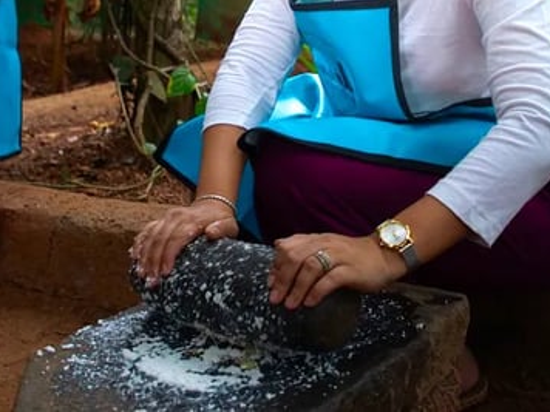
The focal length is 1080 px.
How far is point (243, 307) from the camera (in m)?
1.541
